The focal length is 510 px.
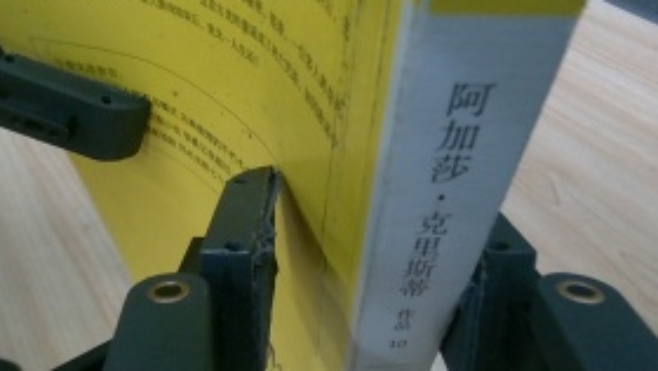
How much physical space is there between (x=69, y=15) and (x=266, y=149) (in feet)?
0.266

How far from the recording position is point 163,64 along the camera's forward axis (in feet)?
0.440

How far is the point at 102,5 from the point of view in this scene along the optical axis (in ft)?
0.429

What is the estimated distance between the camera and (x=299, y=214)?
0.090 meters

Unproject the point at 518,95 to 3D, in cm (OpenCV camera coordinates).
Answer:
(1.9, -0.9, 5.2)

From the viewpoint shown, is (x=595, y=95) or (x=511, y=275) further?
(x=595, y=95)

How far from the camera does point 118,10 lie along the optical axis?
0.425 ft

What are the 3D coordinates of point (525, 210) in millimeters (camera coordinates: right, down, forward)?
(105, 13, 281)

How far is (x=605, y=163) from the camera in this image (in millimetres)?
299

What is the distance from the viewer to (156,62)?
0.443ft

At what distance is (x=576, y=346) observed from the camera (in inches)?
2.35

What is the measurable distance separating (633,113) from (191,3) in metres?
0.301

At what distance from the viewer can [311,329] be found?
116 mm

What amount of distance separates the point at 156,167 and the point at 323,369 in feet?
0.285

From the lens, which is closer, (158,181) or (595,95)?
(158,181)

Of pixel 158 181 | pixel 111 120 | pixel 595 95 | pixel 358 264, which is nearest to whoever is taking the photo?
pixel 358 264

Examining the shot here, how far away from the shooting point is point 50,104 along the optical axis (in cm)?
13.4

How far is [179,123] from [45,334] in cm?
16.7

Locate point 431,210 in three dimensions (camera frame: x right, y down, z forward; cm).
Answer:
(1.2, 0.3, 6.2)

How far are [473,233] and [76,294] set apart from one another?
24.7 centimetres

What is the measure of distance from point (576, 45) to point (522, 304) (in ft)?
1.130

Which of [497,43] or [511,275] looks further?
[511,275]

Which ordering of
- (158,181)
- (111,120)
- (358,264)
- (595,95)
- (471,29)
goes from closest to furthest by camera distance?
1. (471,29)
2. (358,264)
3. (111,120)
4. (158,181)
5. (595,95)
